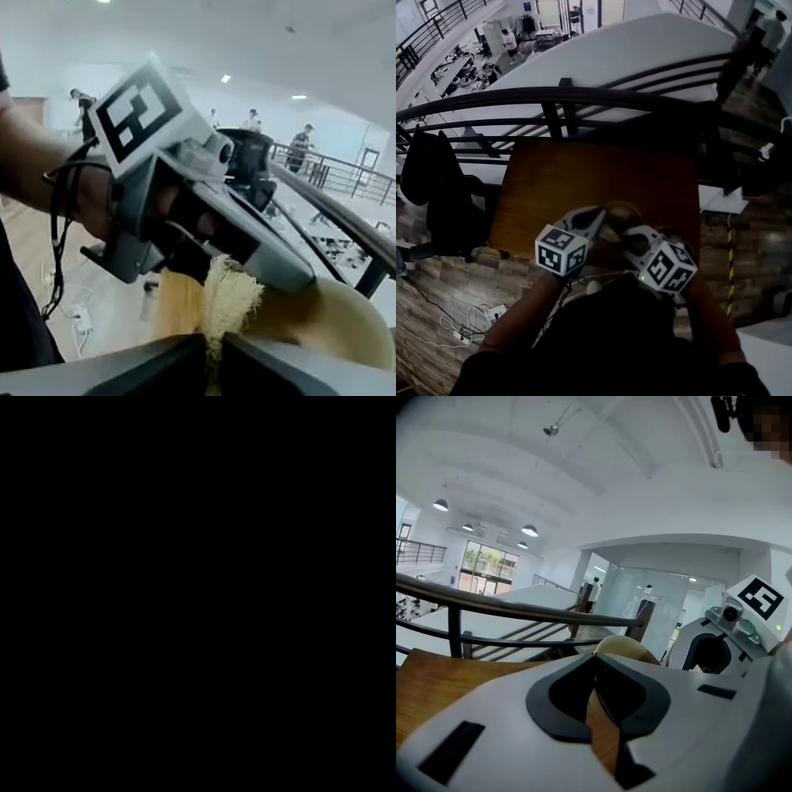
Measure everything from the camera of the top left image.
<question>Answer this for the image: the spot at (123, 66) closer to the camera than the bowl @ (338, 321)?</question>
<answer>Nope.</answer>
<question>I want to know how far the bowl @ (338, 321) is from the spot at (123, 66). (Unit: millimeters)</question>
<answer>5310 mm.</answer>
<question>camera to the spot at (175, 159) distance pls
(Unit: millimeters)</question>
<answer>137 mm.</answer>
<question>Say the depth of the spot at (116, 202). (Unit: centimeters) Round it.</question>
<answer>14 cm.</answer>
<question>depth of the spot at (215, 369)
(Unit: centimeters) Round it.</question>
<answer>9 cm.</answer>
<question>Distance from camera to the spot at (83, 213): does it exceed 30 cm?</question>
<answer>Nope.</answer>
